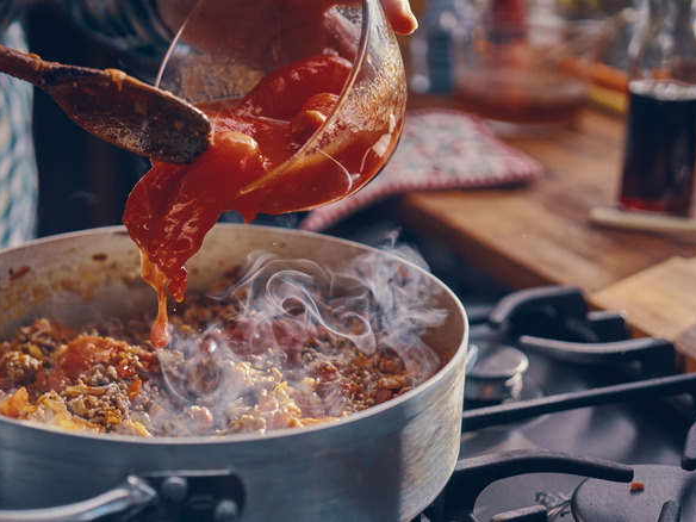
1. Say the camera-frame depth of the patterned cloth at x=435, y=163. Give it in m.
roughly 1.030m
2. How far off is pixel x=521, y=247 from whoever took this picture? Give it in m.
roughly 0.886m
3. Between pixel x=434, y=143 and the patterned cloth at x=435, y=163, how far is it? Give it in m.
roughly 0.045m
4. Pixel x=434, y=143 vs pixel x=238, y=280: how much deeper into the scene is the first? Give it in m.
roughly 0.329m
